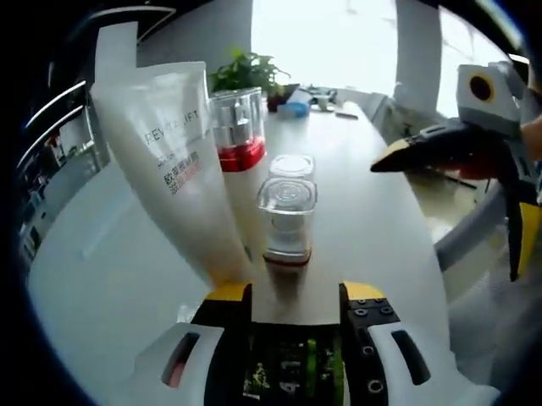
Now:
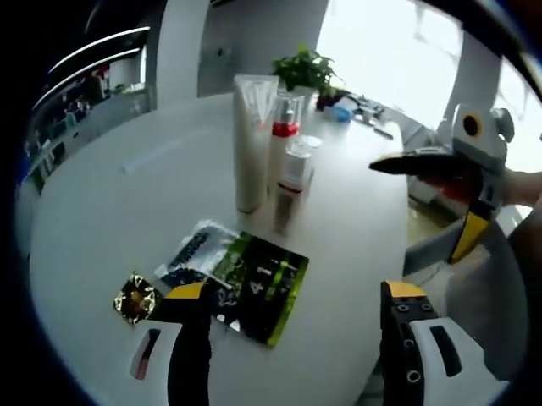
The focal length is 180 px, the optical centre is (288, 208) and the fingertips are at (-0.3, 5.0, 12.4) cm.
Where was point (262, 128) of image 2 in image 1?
[194, 175]
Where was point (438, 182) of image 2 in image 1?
[452, 164]
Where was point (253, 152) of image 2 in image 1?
[195, 228]
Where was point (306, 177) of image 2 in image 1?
[310, 238]
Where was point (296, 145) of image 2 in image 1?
[275, 186]
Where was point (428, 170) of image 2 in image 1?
[441, 154]
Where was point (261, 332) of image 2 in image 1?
out of view
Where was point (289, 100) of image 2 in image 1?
[236, 100]
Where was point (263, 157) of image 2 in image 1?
[223, 223]
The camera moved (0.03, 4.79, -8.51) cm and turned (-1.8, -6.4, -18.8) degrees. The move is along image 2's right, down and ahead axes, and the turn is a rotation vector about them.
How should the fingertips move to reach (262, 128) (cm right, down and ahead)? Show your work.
Same point in image 1: (194, 175)
Lens distortion: significant, but it mostly cancels in the depth
With the camera's turn undone = (194, 175) rotated by (1.8, 6.4, 18.8) degrees = (233, 147)
Disparity in x = 233 − 262 = -29 px
Pixels from centre = 233 − 288 = -55 px
Depth = (focal length × move right − pixels from centre × move ahead) ÷ disparity = (180 × 0.03 − (-55) × (-8.51)) ÷ (-29) = (5.4 − 468.05) ÷ (-29) = -462.65 ÷ (-29) = 16.0 cm
Right of the camera ≈ -2.6 cm
Down from the camera ≈ -7.6 cm
From the fingertips = (right, down, depth) − fingertips = (-2.6, -7.6, 16.0) − (-0.3, 5.0, 12.4) = (-2.3, -12.6, 3.6) cm
Is that point where the fingertips would close? no
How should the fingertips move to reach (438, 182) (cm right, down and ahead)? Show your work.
Same point in image 1: (452, 164)
Lens distortion: too large to triangulate
Depth ≈ 17.3 cm
Right of the camera ≈ 19.6 cm
Down from the camera ≈ -3.4 cm
From the fingertips = (right, down, depth) − fingertips = (19.6, -3.4, 17.3) − (-0.3, 5.0, 12.4) = (19.9, -8.4, 4.9) cm
Is that point where the fingertips would close? no
